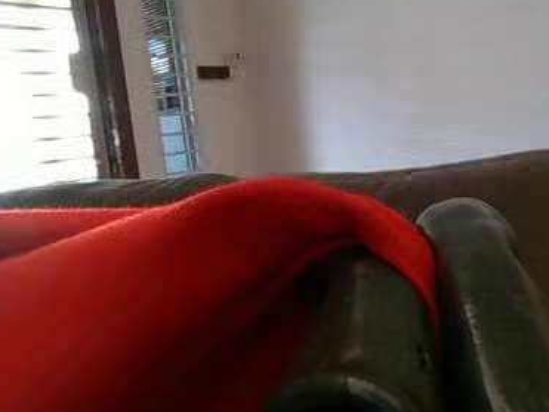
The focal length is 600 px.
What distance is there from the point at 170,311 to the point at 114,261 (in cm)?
1.1

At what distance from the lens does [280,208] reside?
0.241ft

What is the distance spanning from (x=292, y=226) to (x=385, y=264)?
1.3cm

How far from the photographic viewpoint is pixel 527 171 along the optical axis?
462 mm

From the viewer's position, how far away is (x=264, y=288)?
7.8cm

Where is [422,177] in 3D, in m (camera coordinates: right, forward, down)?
(0.138, 0.548, -0.027)

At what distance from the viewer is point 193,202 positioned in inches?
3.12

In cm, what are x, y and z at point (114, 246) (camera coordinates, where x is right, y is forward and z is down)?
(-2.2, 8.3, 0.6)

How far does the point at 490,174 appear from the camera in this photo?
0.487 metres

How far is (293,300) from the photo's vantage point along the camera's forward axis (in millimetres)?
79

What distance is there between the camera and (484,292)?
62 mm

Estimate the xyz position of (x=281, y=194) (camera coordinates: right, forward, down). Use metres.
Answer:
(0.001, 0.073, -0.001)

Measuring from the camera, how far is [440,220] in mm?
78

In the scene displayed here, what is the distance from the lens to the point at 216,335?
80 millimetres

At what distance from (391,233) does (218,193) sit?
0.023 m

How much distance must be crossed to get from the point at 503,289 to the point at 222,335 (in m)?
0.037
